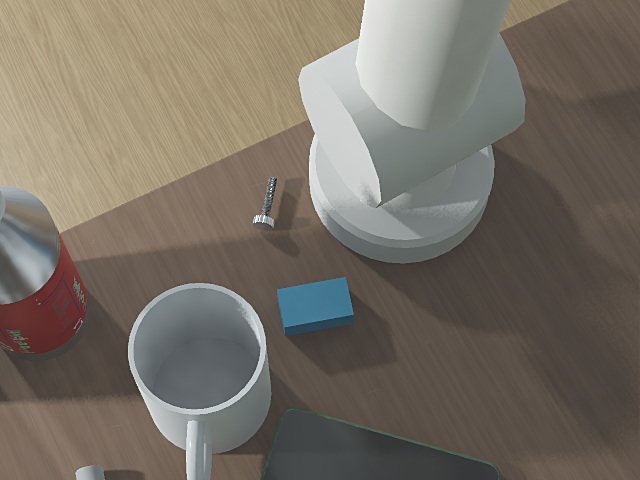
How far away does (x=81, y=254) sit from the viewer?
33.49 inches

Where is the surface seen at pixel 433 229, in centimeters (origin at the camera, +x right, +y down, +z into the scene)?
(7.4, -0.7, 82.1)

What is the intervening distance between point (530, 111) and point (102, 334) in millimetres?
337

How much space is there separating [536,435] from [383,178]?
0.674 feet

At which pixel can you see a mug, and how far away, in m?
[201,370], 0.815 m

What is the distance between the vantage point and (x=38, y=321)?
759 mm

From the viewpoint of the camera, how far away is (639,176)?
2.870 ft

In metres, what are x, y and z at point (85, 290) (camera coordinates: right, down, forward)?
(-0.153, 0.033, 0.821)

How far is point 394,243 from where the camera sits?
2.687 feet

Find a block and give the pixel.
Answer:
[315,306]

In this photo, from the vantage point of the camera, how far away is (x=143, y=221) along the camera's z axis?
860mm

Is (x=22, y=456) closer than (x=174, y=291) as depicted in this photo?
No

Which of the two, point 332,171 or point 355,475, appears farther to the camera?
point 332,171

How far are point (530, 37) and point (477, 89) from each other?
0.227 meters

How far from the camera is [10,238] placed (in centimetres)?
69.0

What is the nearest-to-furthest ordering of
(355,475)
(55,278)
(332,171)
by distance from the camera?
(55,278) < (355,475) < (332,171)

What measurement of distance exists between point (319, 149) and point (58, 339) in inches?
8.31

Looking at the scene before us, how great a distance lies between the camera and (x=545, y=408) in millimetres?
810

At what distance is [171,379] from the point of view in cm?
81.3
